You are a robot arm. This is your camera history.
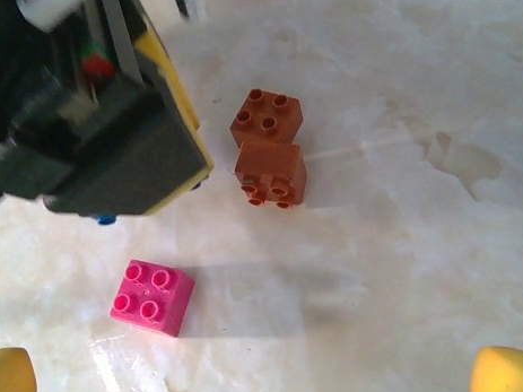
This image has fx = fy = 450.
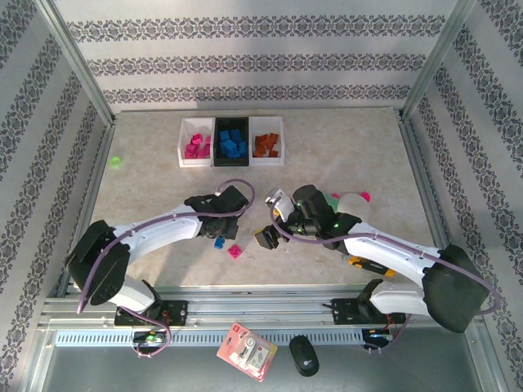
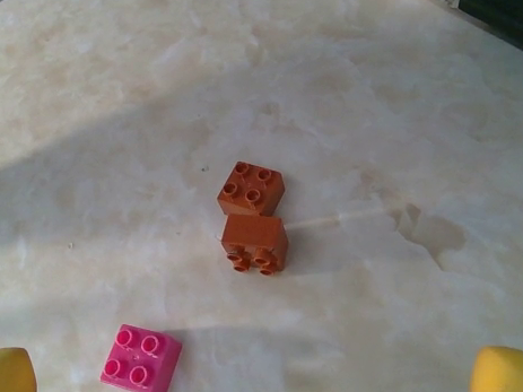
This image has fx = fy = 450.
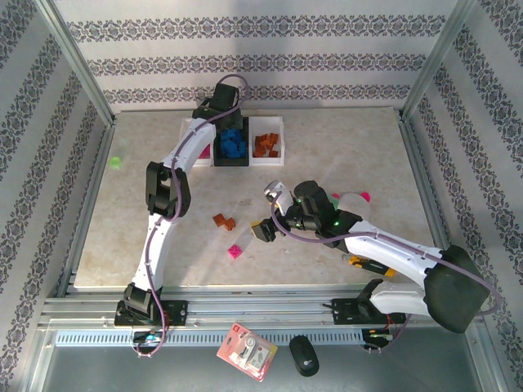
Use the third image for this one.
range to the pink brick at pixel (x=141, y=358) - 234 mm
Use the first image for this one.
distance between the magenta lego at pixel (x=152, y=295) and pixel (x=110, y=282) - 42 mm
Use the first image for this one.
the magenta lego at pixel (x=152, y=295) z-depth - 223 mm
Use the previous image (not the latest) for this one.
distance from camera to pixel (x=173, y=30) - 414 mm
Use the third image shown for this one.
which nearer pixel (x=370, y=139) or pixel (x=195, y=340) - pixel (x=195, y=340)
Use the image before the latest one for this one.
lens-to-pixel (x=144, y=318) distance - 266 mm
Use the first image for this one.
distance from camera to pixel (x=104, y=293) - 250 mm
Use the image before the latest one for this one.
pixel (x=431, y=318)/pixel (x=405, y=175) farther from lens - pixel (x=405, y=175)
